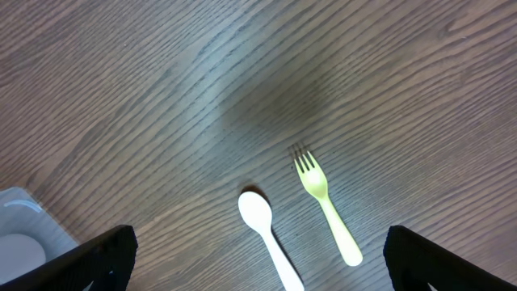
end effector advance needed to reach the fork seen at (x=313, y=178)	17 centimetres
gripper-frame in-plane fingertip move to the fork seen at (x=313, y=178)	6 centimetres to the right, 8 centimetres down
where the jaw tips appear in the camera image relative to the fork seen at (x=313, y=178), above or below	below
